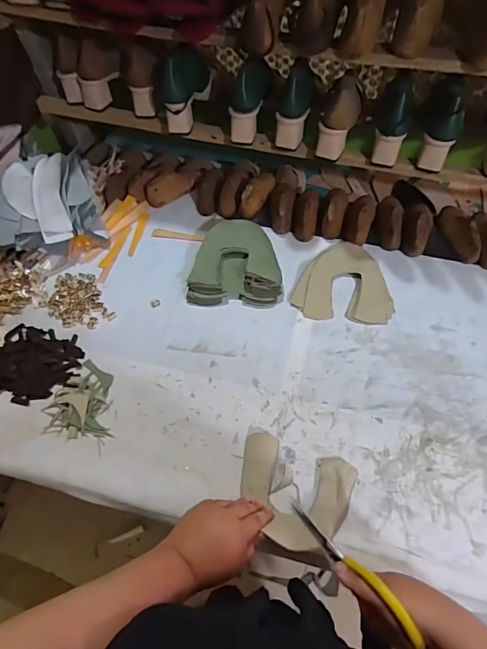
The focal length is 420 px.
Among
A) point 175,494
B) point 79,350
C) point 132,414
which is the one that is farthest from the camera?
point 79,350

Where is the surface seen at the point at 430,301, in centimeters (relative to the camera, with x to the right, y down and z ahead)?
(33.7, -4.1, 76.2)

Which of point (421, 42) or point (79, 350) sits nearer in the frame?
point (421, 42)

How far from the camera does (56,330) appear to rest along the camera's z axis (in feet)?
2.523

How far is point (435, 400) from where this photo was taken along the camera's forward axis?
2.176ft

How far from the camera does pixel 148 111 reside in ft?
2.971

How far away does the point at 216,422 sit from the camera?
0.663 meters

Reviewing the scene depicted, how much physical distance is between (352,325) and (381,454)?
8.96 inches

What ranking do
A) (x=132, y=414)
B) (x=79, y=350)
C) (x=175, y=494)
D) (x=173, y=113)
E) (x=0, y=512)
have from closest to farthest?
(x=175, y=494) < (x=132, y=414) < (x=79, y=350) < (x=173, y=113) < (x=0, y=512)

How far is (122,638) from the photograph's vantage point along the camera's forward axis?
0.922ft

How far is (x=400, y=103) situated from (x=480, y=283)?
353 millimetres

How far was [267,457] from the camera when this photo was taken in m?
0.629

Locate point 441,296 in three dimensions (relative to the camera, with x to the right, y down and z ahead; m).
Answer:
(0.360, -0.051, 0.768)

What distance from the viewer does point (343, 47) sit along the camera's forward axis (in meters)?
0.644

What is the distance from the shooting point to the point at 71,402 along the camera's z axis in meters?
0.676

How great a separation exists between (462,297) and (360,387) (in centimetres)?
27.1

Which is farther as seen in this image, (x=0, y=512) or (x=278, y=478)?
(x=0, y=512)

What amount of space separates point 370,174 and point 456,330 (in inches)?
22.64

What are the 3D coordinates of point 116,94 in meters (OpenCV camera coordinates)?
(-0.281, -0.511, 0.939)

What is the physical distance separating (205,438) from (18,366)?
34.0 centimetres

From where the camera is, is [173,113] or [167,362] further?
[173,113]

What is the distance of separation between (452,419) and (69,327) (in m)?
0.665

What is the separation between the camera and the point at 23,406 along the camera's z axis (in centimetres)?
69.4
